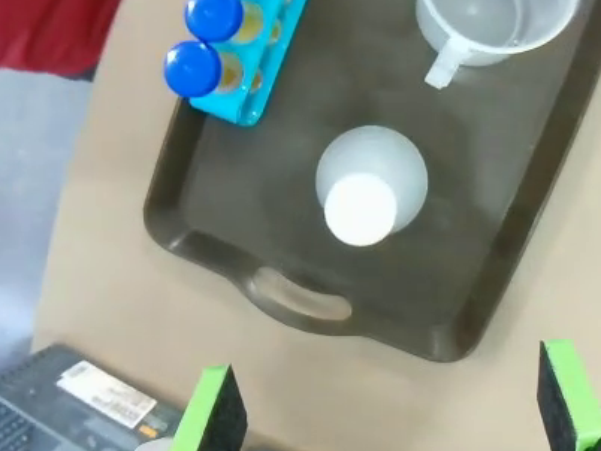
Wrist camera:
1. The spot at (486, 254) — depth?
A. 79 centimeters B. 41 centimeters C. 152 centimeters D. 21 centimeters
B
2. Is it the spot at (582, 389) or the spot at (275, 197) that's closer to the camera?
A. the spot at (275, 197) B. the spot at (582, 389)
B
3. Depth of the spot at (145, 368) from the viewer?
A. 107 centimeters B. 49 centimeters C. 231 centimeters D. 23 centimeters
B
4. From where this photo was taken, how far away is the spot at (192, 442)?
A. 5 centimeters B. 11 centimeters
B
5. How far into the scene is the spot at (504, 224), counting from the camera?
A. 40 centimeters B. 90 centimeters C. 60 centimeters
A
